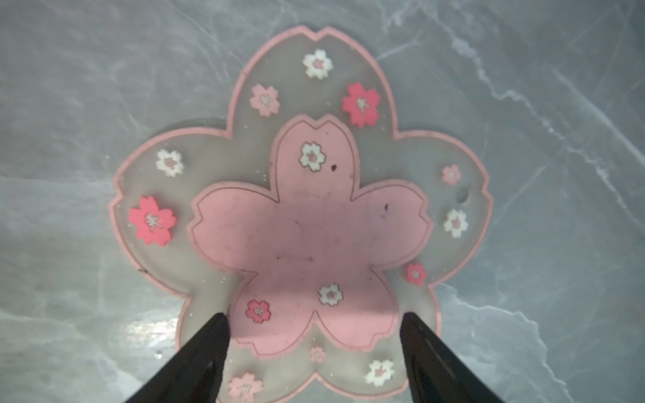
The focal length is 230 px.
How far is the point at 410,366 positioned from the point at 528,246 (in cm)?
7.9

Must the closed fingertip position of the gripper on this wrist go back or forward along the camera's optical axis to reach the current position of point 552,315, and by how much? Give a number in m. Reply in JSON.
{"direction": "forward", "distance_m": 0.021}

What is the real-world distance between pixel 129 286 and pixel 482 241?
15.5cm

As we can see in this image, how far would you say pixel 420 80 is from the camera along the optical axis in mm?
91

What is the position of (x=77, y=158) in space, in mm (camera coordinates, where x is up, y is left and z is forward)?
(13, 89, 84)

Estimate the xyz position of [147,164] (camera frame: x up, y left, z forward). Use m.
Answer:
(0.011, 0.064, 0.087)

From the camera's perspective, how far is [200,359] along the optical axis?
2.84 inches

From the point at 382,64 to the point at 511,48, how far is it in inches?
2.15

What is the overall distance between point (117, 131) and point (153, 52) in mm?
31

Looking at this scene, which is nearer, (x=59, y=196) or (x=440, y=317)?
(x=59, y=196)

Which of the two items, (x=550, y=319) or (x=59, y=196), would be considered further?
(x=550, y=319)

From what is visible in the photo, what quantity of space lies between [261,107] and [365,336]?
0.11 metres

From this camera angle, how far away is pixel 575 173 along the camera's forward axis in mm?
104

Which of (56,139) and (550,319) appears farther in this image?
(550,319)

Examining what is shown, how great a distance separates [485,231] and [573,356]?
3.55 inches

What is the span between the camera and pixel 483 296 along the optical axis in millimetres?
110

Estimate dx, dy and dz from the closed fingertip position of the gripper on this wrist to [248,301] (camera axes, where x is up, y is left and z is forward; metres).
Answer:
(0.007, 0.028, 0.005)

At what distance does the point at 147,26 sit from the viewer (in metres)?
0.08

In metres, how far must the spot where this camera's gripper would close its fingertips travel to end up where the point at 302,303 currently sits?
0.01

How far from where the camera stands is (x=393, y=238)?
0.328 feet

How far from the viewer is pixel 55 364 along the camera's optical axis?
0.10 m

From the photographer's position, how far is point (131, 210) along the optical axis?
89 millimetres

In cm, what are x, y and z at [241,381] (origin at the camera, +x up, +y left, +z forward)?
(-8.1, 3.4, 10.5)

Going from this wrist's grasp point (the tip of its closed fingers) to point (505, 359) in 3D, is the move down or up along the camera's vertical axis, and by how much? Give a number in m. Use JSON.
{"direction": "down", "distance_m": 0.030}

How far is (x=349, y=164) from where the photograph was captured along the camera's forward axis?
0.307ft
